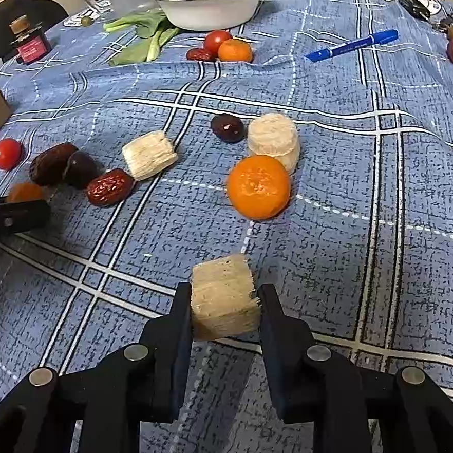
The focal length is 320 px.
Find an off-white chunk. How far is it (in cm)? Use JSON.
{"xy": [225, 306], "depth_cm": 10.2}
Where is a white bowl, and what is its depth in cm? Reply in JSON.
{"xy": [202, 14], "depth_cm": 30.6}
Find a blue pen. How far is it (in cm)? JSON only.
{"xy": [382, 37], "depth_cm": 27.1}
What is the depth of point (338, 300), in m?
0.138
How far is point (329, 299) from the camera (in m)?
0.139
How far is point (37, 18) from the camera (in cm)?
103.3
